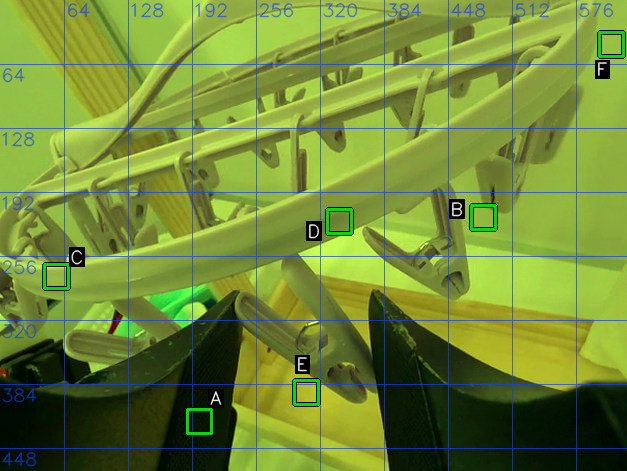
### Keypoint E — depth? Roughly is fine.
Around 54 centimeters

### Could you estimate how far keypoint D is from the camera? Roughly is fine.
Around 12 centimeters

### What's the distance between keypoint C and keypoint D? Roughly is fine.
Around 11 centimeters

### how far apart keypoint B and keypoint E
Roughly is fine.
Around 38 centimeters

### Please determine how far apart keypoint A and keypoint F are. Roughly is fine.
Around 51 centimeters

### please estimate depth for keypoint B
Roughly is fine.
Around 64 centimeters

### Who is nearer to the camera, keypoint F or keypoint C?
Keypoint C

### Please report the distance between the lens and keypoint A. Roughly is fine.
Around 9 centimeters

